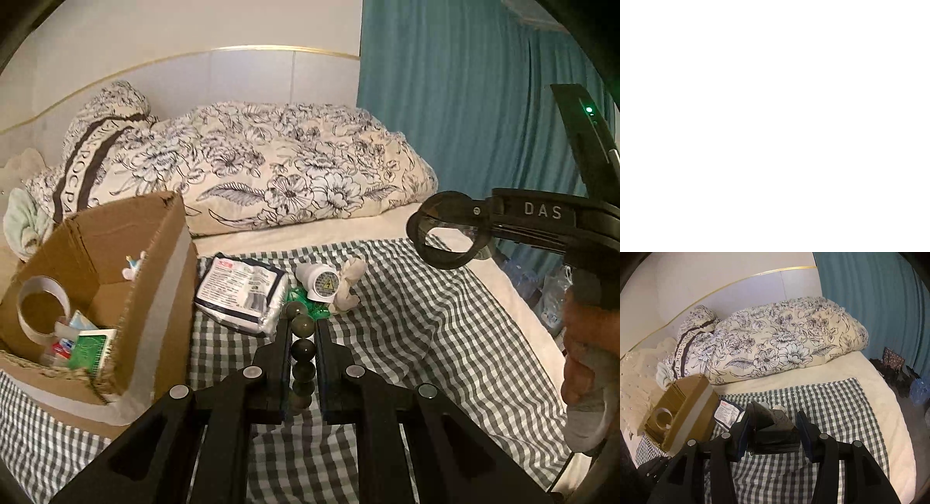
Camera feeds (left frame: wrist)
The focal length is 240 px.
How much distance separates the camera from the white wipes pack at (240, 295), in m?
Estimated at 0.304 m.
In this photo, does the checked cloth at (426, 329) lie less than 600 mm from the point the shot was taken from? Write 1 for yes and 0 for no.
1
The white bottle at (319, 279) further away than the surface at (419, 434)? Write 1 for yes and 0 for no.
1
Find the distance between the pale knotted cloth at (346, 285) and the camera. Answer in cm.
Maybe 30.1 cm.
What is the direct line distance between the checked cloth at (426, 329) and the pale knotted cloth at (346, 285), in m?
0.132 m or so.
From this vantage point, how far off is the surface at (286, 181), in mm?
It's 478 mm away.
